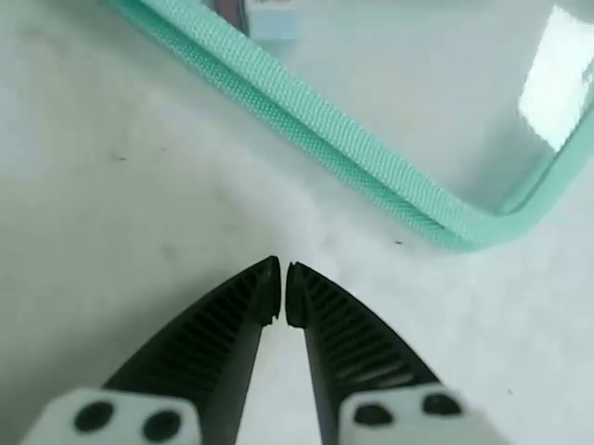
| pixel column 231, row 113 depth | 17 cm |
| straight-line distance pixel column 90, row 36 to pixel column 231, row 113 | 6 cm |
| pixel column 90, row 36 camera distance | 16 cm |
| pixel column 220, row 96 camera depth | 17 cm |
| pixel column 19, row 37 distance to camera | 15 cm |
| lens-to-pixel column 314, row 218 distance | 17 cm |
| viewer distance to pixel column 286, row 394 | 17 cm |
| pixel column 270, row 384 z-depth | 17 cm |
